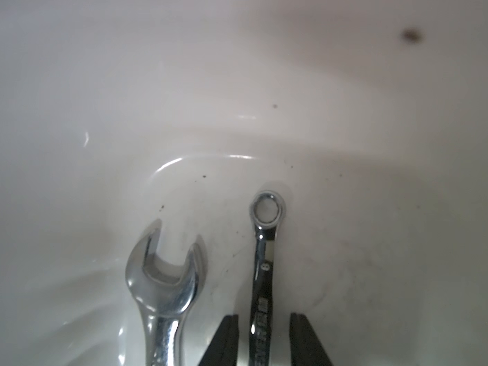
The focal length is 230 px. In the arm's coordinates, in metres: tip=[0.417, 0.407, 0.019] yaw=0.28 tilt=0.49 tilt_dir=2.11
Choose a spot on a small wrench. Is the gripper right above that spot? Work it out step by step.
Small wrench: pixel (262, 276)
Where the gripper would land: (260, 327)
Error right in the picture ≈ 0.002 m
Error up in the picture ≈ 0.020 m
Picture right, in the arm's axes = (cos(yaw), sin(yaw)) = (cos(0.28), sin(0.28)) = (0.961, 0.276)
Picture up, in the arm's axes = (-sin(yaw), cos(yaw)) = (-0.276, 0.961)
Move = error right × picture right + error up × picture up = 0.002 × (0.961, 0.276) + 0.020 × (-0.276, 0.961) = (-0.004, 0.020) m
New position = tip + move = (0.417, 0.407) + (-0.004, 0.020) = (0.413, 0.427) m
Distance to move = √((-0.004)² + 0.020²) = 0.02040 m
Lined up (within 0.02 m)? 0.02040 ≥ 0.02, so no
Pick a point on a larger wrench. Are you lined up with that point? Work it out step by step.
Larger wrench: pixel (162, 294)
Where the gripper would land: (260, 327)
Error right in the picture ≈ -0.042 m
Error up in the picture ≈ 0.011 m
Picture right, in the arm's axes = (cos(yaw), sin(yaw)) = (cos(0.28), sin(0.28)) = (0.961, 0.276)
Picture up, in the arm's axes = (-sin(yaw), cos(yaw)) = (-0.276, 0.961)
Move = error right × picture right + error up × picture up = -0.042 × (0.961, 0.276) + 0.011 × (-0.276, 0.961) = (-0.043, -0.001) m
New position = tip + move = (0.417, 0.407) + (-0.043, -0.001) = (0.374, 0.406) m
Distance to move = √((-0.043)² + (-0.001)²) = 0.043 m
Lined up (within 0.02 m)? 0.043 ≥ 0.02, so no
